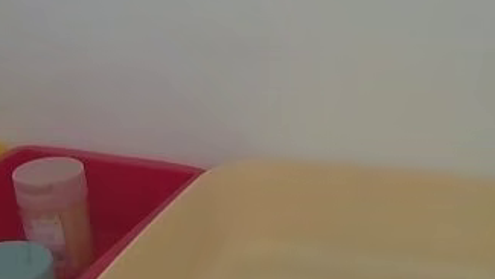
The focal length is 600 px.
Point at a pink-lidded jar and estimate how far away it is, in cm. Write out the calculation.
Location: (49, 185)
Edge pixels: (24, 224), (88, 213)
Size in the image = √((88 - 24)² + (224 - 213)²) = 65 px
Actual size ≈ 4.5 cm
Distance = focal length · actual size / size in the image = 600 · 4.5 / 65 = 41.5 cm
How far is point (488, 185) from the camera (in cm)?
42.3
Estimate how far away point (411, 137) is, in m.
0.44
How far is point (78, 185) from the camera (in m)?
0.42
